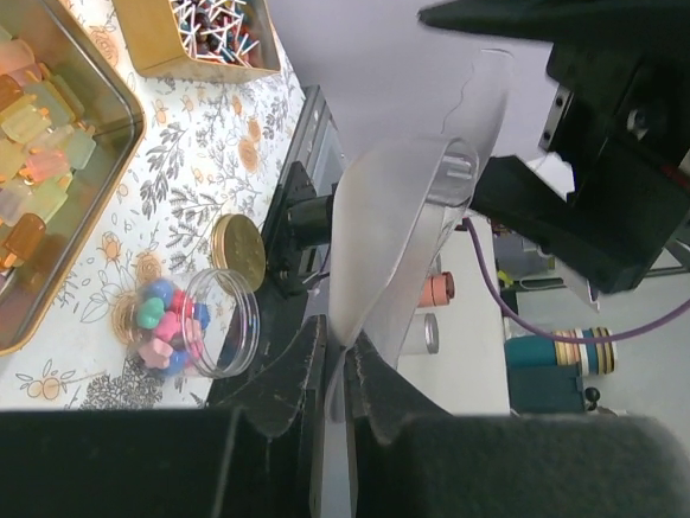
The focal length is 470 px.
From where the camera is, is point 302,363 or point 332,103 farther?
point 332,103

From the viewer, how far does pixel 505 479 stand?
0.03 metres

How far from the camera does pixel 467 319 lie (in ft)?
7.91

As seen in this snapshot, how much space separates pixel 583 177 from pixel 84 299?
0.31m

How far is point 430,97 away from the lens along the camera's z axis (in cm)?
76.5

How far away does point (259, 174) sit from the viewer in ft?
1.81

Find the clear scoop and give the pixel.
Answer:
(402, 219)

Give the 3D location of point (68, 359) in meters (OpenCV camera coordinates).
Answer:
(-0.174, 0.063, 0.285)

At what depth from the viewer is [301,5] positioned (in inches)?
26.24

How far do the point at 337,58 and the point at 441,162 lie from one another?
2.085 feet

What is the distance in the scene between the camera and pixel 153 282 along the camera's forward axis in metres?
0.35

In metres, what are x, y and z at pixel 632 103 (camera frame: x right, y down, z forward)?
(0.130, -0.070, 0.212)

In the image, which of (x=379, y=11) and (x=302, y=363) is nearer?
(x=302, y=363)

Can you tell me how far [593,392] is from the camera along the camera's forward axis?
2497 mm

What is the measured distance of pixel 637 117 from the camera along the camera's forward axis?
21.4 centimetres

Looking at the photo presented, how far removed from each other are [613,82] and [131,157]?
26.4cm

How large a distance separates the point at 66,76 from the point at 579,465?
34.3 cm

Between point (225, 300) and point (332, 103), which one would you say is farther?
point (332, 103)
